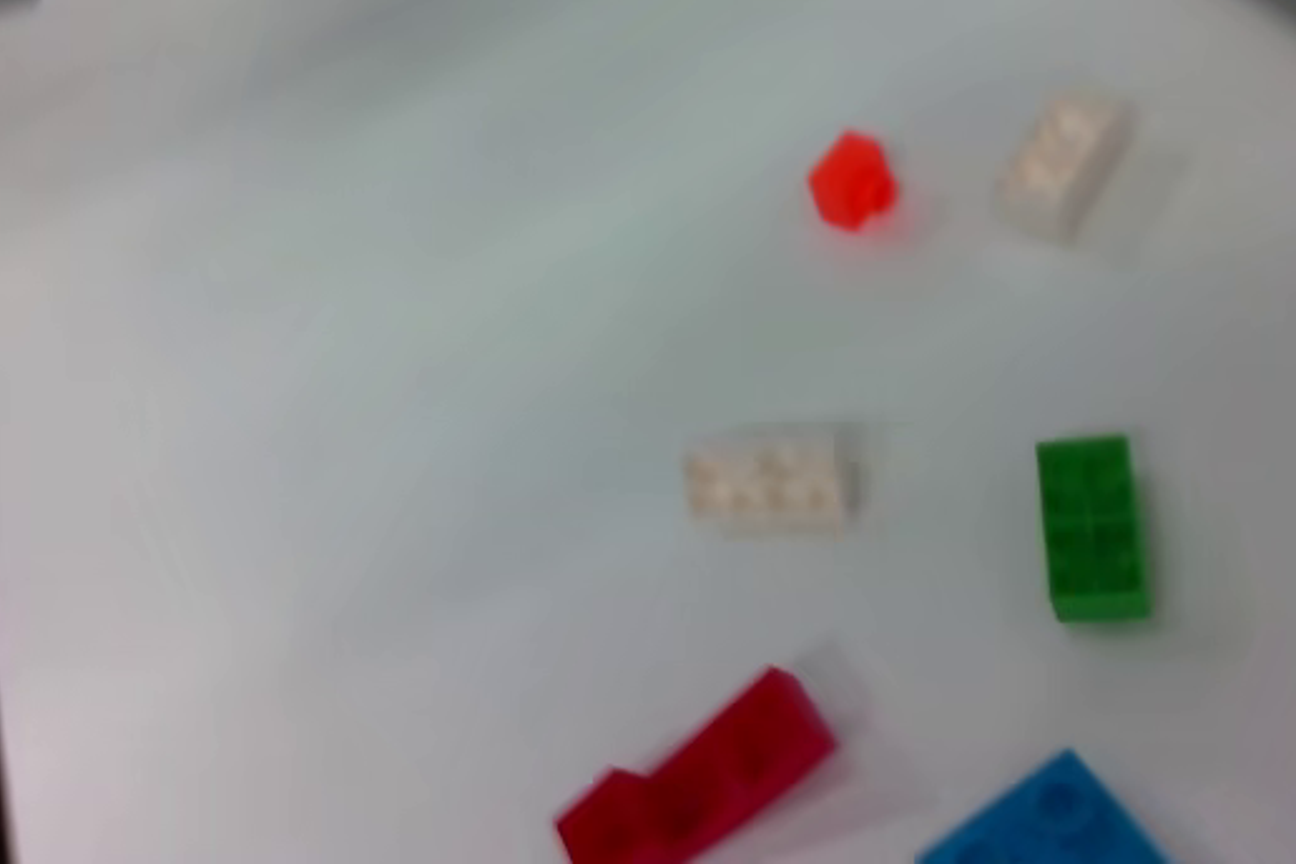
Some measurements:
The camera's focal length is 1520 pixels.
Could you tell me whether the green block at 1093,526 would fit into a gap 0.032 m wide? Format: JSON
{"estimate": true}
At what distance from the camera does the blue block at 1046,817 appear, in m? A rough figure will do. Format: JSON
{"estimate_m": 0.24}
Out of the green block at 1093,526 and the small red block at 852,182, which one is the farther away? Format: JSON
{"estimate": "small red block"}
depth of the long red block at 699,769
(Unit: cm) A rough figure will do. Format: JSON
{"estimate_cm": 27}
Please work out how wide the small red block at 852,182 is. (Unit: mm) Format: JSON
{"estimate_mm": 20}
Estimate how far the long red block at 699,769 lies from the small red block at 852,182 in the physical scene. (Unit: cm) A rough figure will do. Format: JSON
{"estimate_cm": 13}
